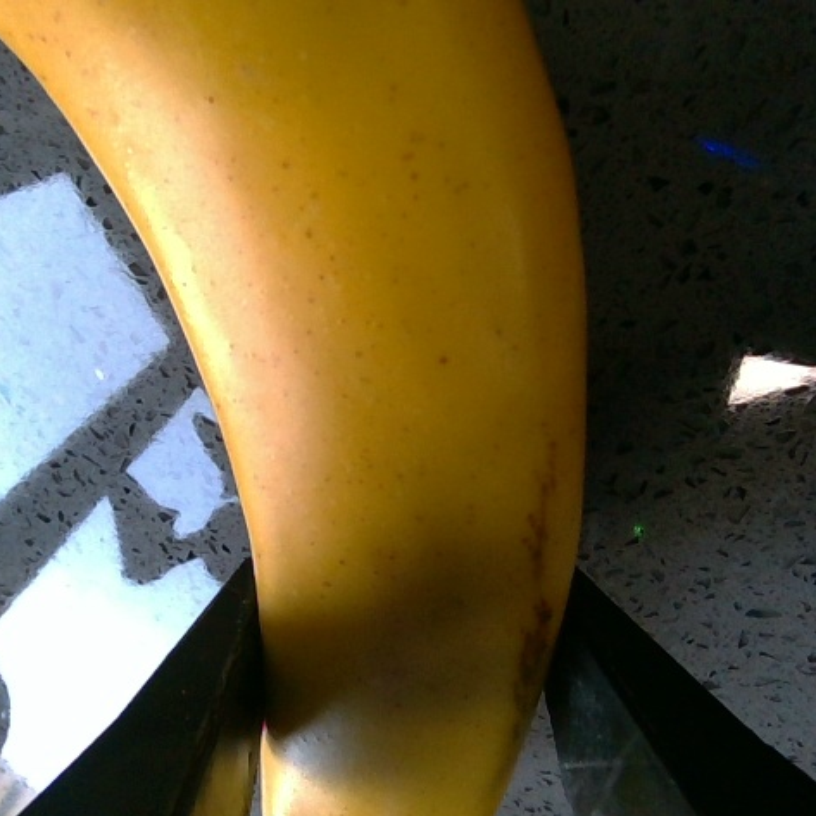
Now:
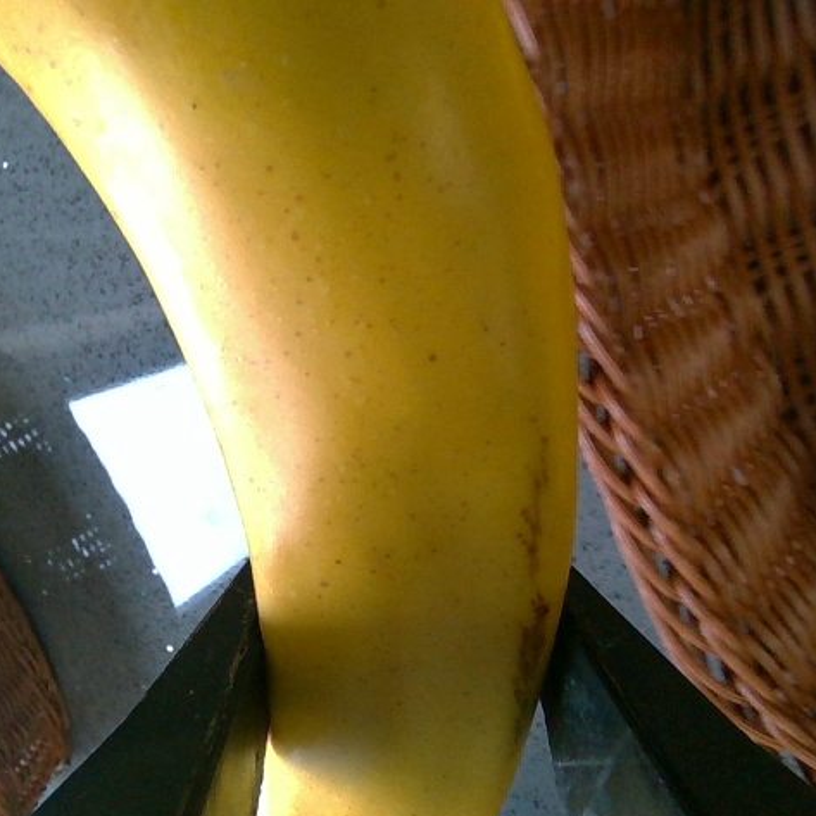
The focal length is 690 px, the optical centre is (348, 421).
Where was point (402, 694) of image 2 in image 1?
moved
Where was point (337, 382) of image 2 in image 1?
moved
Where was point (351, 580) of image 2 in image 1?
moved
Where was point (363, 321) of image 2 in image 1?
moved
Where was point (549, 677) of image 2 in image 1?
on the gripper
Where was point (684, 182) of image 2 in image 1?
out of view
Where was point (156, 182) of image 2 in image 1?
moved
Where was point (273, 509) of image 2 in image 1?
moved
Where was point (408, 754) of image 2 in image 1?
moved
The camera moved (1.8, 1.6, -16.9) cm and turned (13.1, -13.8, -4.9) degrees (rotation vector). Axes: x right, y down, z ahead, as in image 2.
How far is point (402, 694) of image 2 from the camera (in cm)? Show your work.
Match in image 1: it moved, so can't triangulate
Estimated depth ≈ 7.9 cm
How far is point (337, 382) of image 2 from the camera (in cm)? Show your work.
Match in image 1: it moved, so can't triangulate
Estimated depth ≈ 6.8 cm
